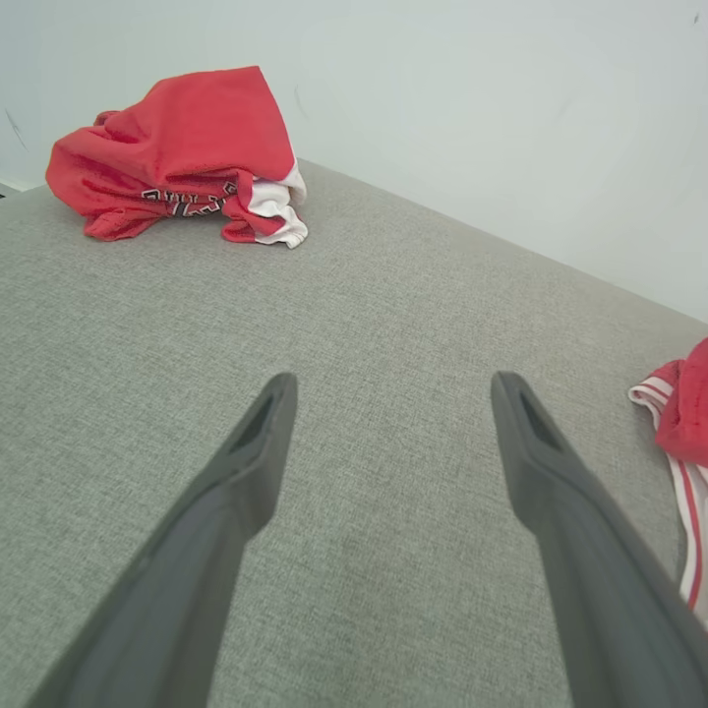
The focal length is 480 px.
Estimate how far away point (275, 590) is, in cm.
16.4
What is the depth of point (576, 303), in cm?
37.5
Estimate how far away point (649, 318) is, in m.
0.403
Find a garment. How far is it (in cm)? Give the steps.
Location: (184, 155)
Edges: (51, 157), (294, 157)
Size in the image = 294 − 51 = 243 px
Physical size ≈ 14.8 cm
Distance = focal length × physical size / size in the image = 480 × 14.8 / 243 = 29.2 cm
